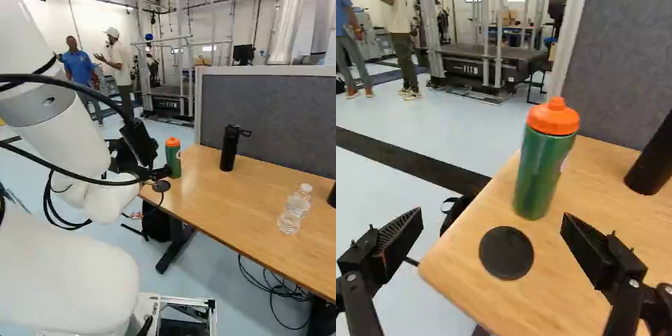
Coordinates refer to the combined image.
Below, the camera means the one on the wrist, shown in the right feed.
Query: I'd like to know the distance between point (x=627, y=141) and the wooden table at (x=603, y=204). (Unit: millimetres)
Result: 322
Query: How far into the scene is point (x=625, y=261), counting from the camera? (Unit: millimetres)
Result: 115
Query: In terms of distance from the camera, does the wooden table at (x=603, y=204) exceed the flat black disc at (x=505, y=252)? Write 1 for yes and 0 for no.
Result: 1
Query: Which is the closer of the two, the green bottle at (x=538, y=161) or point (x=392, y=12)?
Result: green bottle at (x=538, y=161)
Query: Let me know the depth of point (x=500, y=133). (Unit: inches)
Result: 78.9
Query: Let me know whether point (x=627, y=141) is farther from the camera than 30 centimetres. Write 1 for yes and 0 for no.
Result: 1
